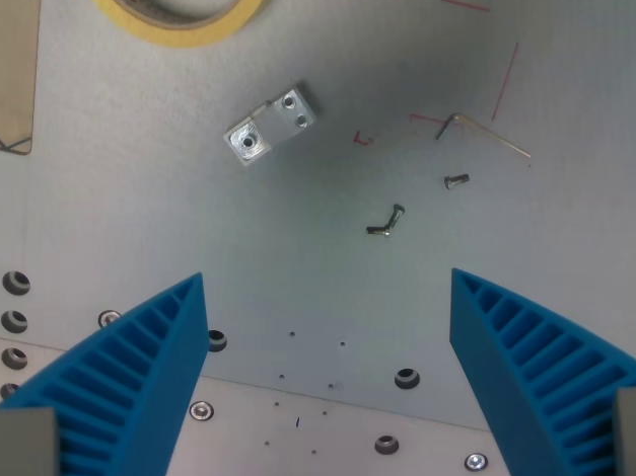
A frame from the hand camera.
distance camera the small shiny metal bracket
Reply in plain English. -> In this image, the depth of the small shiny metal bracket is roughly 34.7 cm.
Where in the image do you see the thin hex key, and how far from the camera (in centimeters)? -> (488, 131), 37.2 cm
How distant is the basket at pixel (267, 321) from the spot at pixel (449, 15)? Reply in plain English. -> The camera can't see the basket from here.
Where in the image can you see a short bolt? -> (456, 180)
